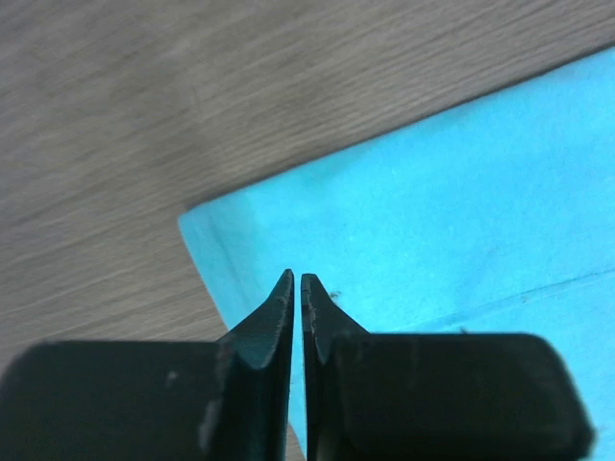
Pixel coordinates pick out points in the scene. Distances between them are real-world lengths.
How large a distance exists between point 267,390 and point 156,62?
197 millimetres

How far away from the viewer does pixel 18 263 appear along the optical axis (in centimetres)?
24.0

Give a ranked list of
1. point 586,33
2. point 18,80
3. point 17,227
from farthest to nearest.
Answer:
point 17,227 → point 18,80 → point 586,33

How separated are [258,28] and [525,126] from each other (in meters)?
0.142

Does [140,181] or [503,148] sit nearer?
[503,148]

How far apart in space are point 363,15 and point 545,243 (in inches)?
6.03

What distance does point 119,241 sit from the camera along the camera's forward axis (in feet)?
0.750

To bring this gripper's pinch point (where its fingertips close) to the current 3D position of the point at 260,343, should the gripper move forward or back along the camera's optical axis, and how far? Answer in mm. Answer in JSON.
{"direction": "back", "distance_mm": 70}

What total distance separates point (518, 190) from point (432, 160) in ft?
0.158

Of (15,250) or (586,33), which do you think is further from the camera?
(15,250)

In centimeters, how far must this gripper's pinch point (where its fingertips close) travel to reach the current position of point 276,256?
7.3

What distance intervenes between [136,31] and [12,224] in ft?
0.470

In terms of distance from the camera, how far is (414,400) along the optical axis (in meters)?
0.031

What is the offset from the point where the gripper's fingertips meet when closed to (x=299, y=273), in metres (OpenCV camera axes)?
(-0.002, 0.006, 0.074)

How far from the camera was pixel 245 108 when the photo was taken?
0.650 ft

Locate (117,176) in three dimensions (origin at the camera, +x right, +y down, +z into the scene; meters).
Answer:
(-0.110, -0.033, 0.216)

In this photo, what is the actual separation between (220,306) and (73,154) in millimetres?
123

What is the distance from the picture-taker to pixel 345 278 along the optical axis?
0.728 feet

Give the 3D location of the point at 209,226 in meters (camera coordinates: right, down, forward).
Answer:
(-0.057, -0.004, 0.218)

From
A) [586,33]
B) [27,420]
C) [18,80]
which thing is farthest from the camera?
[18,80]

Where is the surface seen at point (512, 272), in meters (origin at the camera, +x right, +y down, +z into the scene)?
(0.115, 0.022, 0.212)

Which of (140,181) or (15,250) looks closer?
(140,181)

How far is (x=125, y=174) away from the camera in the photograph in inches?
8.47

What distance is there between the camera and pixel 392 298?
0.223 m

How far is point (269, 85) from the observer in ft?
0.635

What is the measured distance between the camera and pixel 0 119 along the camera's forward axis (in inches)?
8.35

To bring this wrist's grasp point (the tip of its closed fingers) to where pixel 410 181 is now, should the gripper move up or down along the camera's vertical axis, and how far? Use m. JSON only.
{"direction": "up", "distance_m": 0.046}
